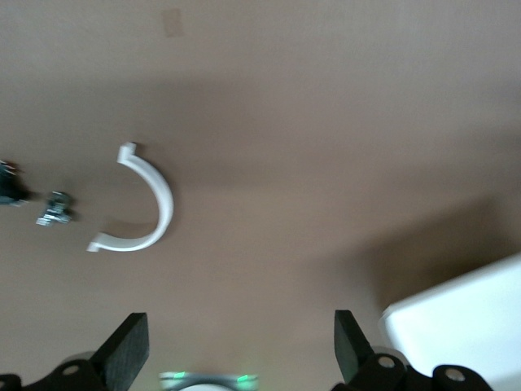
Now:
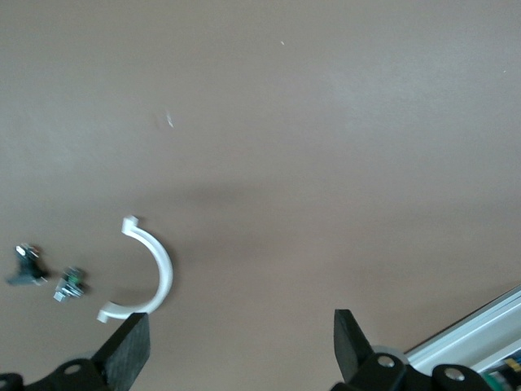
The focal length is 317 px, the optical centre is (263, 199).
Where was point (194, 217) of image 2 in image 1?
[203, 150]
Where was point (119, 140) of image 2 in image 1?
[113, 41]
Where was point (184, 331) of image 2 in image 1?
[182, 267]
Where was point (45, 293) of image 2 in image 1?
[25, 216]
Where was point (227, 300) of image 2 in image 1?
[231, 241]
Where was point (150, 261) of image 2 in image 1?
[148, 193]
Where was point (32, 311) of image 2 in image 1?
[12, 233]
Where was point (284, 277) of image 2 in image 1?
[296, 224]
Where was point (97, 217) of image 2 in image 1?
[85, 136]
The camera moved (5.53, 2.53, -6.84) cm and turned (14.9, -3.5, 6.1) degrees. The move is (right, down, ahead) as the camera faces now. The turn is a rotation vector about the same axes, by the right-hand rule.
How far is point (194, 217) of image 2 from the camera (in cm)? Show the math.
Same point in image 1: (203, 150)
Lens distortion: small
Without the rotation = (203, 150) rotated by (-14.9, 3.5, -6.1) degrees = (223, 238)
Disparity in x = 223 − 194 = 29 px
Pixels from centre = 223 − 263 = -40 px
Depth = (focal length × move right − pixels from centre × move ahead) / disparity = (317 × 5.53 − (-40) × (-6.84)) / 29 = (1753.01 − 273.6) / 29 = 1479.41 / 29 = 51.0 cm
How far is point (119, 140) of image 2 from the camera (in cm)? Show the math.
Same point in image 1: (113, 41)
Lens distortion: small
Without the rotation = (113, 41) rotated by (-14.9, 3.5, -6.1) degrees = (137, 150)
Disparity in x = 137 − 119 = 18 px
Pixels from centre = 137 − 263 = -126 px
Depth = (focal length × move right − pixels from centre × move ahead) / disparity = (317 × 5.53 − (-126) × (-6.84)) / 18 = (1753.01 − 861.84) / 18 = 891.17 / 18 = 49.5 cm
